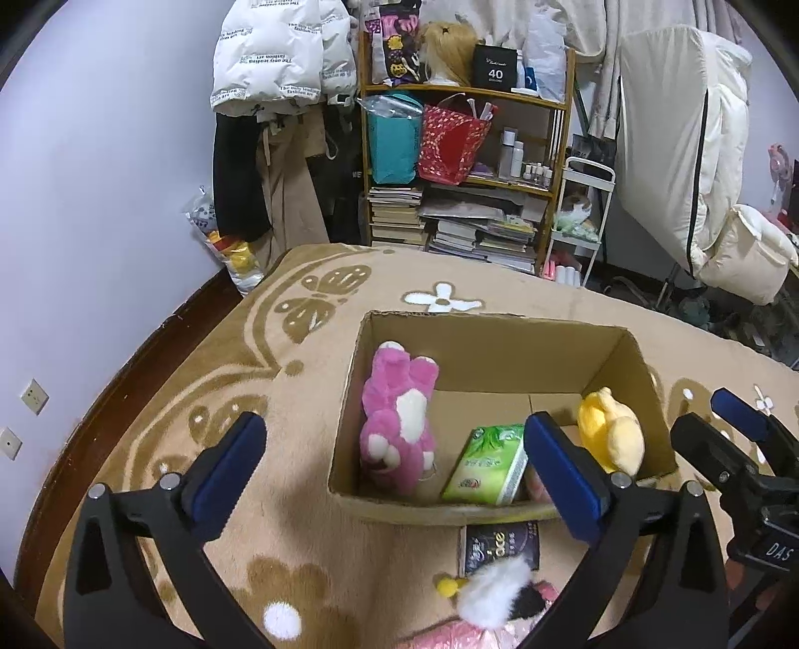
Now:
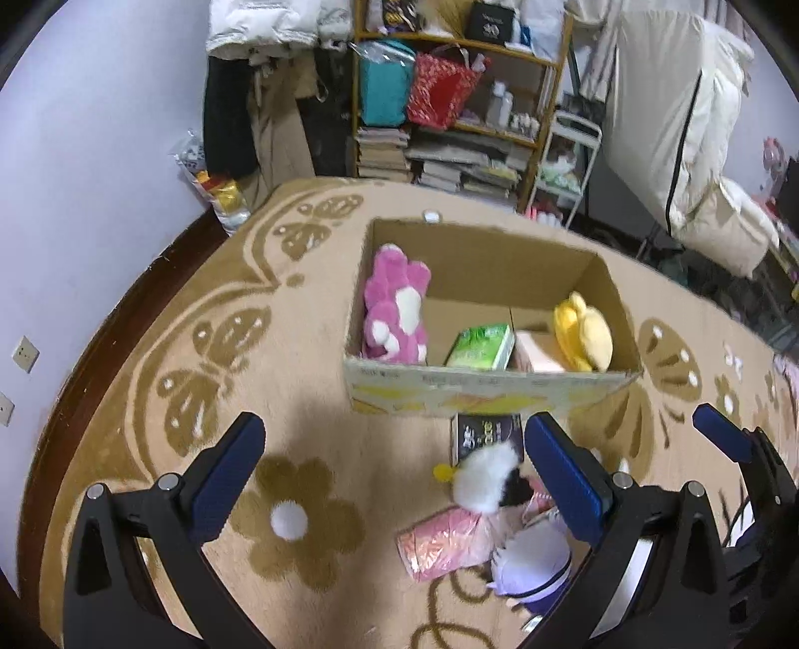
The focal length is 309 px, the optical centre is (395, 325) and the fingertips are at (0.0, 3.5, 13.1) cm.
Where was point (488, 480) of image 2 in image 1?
[495, 599]
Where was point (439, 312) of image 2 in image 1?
[450, 406]
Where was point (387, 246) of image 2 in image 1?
[386, 345]
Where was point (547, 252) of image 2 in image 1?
[569, 334]
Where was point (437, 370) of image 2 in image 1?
[436, 509]
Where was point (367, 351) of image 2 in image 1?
[365, 465]
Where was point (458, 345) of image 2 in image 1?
[469, 448]
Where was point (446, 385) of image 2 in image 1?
[449, 514]
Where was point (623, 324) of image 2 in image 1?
[658, 419]
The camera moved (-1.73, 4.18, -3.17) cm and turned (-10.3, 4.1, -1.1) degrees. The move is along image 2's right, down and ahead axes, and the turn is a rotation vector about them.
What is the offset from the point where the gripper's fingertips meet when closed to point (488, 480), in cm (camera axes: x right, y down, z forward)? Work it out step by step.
Same point in image 1: (495, 599)
Lens distortion: too large to triangulate
Depth ≈ 20.5 cm
Right of the camera ≈ 7.1 cm
Down from the camera ≈ 11.7 cm
From the fingertips = (right, down, depth) - fingertips = (7.1, 11.7, 20.5) - (0.0, 3.5, 13.1) = (7.1, 8.2, 7.4) cm
If I closed now, would that point be between the fingertips? no
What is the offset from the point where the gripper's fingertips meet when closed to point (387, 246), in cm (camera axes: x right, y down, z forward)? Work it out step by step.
Same point in image 1: (386, 345)
Lens distortion: small
With the camera's turn undone = (386, 345) rotated by (10.3, -4.1, 1.1) degrees = (364, 289)
Disparity in y = 289 - 246 = 43 px
Pixels from centre = 289 - 325 = -36 px
Depth = (focal length * move down - pixels from centre * move ahead) / disparity = (309 * 4.18 - (-36) * (-3.17)) / 43 = (1291.62 - 114.12) / 43 = 1177.5 / 43 = 27.4 cm
Right of the camera ≈ -0.7 cm
Down from the camera ≈ -7.2 cm
From the fingertips = (right, down, depth) - fingertips = (-0.7, -7.2, 27.4) - (0.0, 3.5, 13.1) = (-0.7, -10.7, 14.3) cm
If I closed now, would that point be between the fingertips? no
